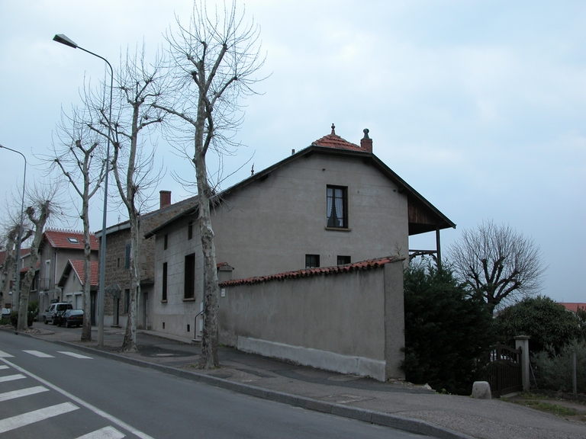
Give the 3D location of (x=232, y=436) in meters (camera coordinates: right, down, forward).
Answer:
(-0.74, 2.64, 6.66)

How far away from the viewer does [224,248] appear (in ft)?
69.8

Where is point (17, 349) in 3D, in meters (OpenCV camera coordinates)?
(-9.54, 4.50, 18.98)

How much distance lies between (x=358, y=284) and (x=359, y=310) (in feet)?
1.92

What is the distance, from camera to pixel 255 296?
1742 cm

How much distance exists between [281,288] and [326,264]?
7.41 metres

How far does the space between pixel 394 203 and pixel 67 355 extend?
14.8m

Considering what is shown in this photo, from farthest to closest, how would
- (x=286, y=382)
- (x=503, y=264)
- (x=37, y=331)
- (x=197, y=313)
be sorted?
(x=503, y=264), (x=37, y=331), (x=197, y=313), (x=286, y=382)

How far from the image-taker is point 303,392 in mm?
10039

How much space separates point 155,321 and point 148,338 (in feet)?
15.0

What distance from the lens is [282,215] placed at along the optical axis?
2261cm

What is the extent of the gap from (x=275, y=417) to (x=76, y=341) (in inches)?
699

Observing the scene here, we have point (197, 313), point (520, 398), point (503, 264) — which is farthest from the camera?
point (503, 264)

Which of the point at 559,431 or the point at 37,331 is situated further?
the point at 37,331

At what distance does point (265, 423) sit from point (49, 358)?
35.8ft

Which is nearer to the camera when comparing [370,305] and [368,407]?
[368,407]

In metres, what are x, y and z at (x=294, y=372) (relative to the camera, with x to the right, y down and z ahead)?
(0.05, 3.67, 13.17)

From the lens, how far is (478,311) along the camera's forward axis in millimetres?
12688

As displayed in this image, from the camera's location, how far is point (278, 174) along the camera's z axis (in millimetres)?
22719

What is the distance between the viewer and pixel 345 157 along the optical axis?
24031 mm

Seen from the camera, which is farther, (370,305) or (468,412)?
(370,305)

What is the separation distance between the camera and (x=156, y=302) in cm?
2895

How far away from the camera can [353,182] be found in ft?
79.0
